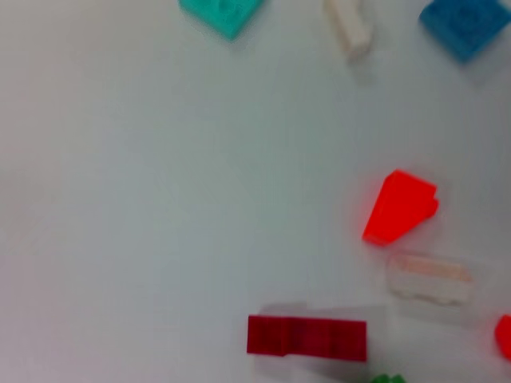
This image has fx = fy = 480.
The true width of the dark red bar near (307, 336) is 1.5cm.
For the dark red bar near (307, 336) versus the blue block near (468, 27), closer to the camera is the dark red bar.
In real life, the red wedge near (398, 208) is about 3.0cm long.
Seen from the camera, the red wedge near (398, 208) lies at a depth of 20.2cm.
